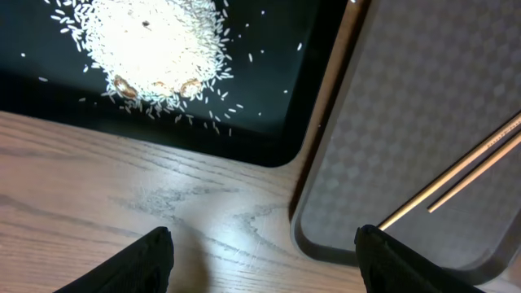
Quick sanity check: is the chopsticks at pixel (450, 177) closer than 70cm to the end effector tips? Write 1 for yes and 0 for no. 1
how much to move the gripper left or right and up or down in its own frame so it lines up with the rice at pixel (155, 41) left by 8.8cm, then up by 5.5cm
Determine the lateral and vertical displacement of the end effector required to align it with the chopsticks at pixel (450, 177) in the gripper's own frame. right by 21.2cm, then down by 8.8cm
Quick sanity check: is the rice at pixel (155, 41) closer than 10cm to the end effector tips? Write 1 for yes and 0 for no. 0
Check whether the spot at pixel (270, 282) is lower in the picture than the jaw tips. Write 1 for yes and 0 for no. 1
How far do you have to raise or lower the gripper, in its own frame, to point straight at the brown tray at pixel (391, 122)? down by 2.3cm
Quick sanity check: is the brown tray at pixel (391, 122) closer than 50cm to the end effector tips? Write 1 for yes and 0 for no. 1
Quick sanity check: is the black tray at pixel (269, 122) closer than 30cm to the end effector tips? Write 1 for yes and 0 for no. 1
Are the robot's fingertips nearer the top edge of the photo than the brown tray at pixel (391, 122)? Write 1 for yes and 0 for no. 0
